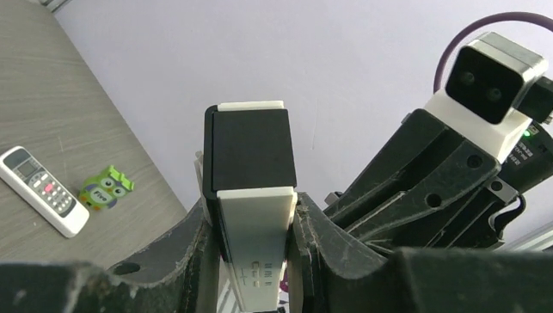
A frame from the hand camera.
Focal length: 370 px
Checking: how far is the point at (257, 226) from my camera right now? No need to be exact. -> 103 mm
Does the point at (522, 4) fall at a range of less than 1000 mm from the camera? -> yes
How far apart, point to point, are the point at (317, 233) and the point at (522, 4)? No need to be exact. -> 878 mm
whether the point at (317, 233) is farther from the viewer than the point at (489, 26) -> no
